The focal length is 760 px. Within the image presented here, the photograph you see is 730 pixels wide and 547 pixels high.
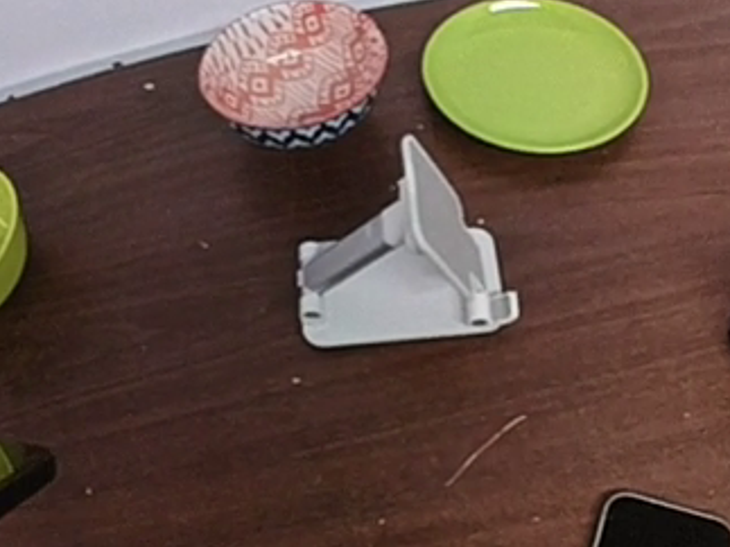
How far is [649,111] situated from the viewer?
0.49 m

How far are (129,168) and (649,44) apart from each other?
38.3cm

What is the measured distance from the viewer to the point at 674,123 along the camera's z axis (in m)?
0.48

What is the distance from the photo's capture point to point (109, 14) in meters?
0.55

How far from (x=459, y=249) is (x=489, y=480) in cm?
11.8

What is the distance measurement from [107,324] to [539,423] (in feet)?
0.84

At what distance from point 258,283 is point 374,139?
0.13m

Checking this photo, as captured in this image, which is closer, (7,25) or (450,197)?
(450,197)

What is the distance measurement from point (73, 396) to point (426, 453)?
20.5cm

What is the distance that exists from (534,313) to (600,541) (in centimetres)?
13.3

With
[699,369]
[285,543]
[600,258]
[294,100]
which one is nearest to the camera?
[285,543]

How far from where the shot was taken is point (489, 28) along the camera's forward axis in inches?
20.63

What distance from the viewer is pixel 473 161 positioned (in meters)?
0.47

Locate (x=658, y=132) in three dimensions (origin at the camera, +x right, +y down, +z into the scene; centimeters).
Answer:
(19.5, -9.6, 47.6)

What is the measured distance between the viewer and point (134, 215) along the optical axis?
0.48 m

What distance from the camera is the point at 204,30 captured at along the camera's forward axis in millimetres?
583

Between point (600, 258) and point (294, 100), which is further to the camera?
point (294, 100)

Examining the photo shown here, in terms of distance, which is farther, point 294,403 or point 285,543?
point 294,403

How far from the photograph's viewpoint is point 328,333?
412 millimetres

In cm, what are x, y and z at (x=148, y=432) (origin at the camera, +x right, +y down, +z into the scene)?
(-12.0, 8.6, 40.1)

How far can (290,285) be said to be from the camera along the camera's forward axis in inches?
17.31

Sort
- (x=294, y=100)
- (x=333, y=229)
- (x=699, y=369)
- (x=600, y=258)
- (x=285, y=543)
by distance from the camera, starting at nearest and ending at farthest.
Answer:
(x=285, y=543), (x=699, y=369), (x=600, y=258), (x=333, y=229), (x=294, y=100)

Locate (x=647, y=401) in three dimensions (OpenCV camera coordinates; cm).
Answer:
(15.0, 6.7, 38.2)
